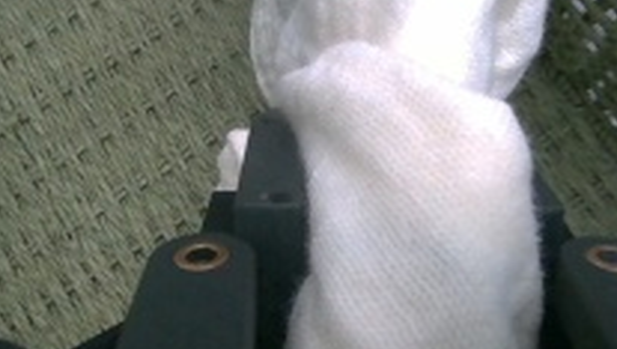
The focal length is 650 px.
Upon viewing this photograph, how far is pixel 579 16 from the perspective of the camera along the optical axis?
0.707ft

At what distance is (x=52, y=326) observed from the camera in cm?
24.7

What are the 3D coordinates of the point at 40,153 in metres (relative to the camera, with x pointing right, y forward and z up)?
(-0.107, 0.261, 0.008)

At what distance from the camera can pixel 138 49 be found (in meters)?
0.268

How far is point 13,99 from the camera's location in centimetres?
26.7

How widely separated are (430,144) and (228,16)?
0.665 feet

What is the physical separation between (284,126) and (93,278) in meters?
0.177

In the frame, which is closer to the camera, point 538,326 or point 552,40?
point 538,326

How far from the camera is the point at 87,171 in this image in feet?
0.848

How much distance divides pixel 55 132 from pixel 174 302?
0.215m

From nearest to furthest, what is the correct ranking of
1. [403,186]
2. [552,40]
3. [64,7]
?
[403,186] < [552,40] < [64,7]

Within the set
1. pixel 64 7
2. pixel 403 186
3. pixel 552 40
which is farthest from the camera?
pixel 64 7

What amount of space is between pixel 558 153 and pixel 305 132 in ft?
0.593

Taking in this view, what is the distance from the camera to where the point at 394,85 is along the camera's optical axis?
8.6cm

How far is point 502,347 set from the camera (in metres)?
0.074

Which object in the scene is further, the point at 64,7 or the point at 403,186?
the point at 64,7

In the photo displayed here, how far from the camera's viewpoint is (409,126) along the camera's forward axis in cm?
8.2

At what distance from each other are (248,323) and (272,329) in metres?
0.019

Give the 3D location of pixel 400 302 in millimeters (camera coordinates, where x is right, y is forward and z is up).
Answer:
(11, 75, -15)

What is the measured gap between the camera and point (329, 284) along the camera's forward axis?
78 millimetres

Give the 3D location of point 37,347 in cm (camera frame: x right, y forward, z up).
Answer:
(-10.2, 24.5, -6.5)
